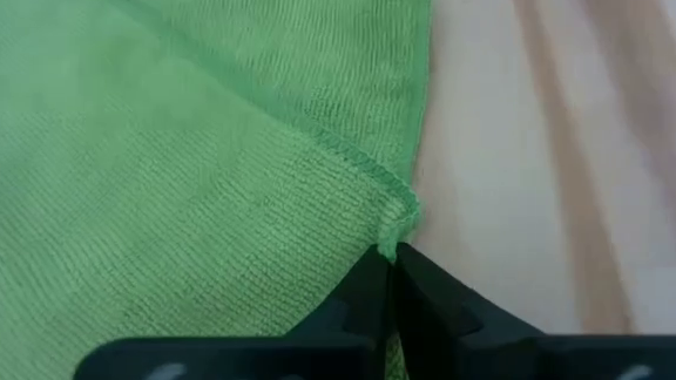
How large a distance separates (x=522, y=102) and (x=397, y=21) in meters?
0.056

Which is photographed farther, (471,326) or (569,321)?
(569,321)

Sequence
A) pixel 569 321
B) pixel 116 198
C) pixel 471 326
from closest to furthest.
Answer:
pixel 471 326
pixel 569 321
pixel 116 198

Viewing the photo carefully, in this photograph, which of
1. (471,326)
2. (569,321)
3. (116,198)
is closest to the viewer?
(471,326)

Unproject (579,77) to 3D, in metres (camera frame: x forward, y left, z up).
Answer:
(0.142, -0.093, 0.043)

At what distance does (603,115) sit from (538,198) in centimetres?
4.4

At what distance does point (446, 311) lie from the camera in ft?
0.212

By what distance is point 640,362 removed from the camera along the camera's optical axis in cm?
3.4

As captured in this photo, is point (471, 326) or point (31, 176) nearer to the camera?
point (471, 326)

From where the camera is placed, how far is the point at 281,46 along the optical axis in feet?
0.481

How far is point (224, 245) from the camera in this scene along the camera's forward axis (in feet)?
0.397

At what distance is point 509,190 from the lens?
127 mm

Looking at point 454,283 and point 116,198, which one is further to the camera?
point 116,198

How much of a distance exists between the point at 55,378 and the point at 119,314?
0.080ft

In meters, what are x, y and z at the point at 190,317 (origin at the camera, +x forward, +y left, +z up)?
(0.115, 0.044, -0.038)

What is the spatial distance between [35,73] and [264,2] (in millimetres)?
99

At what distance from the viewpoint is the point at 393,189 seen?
0.120 metres

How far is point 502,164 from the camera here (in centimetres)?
13.1

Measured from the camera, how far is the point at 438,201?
0.420 feet

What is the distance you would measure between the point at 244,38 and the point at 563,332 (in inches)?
5.94

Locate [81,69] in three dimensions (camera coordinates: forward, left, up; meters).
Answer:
(0.158, 0.104, 0.049)

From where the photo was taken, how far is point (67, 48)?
0.163 meters
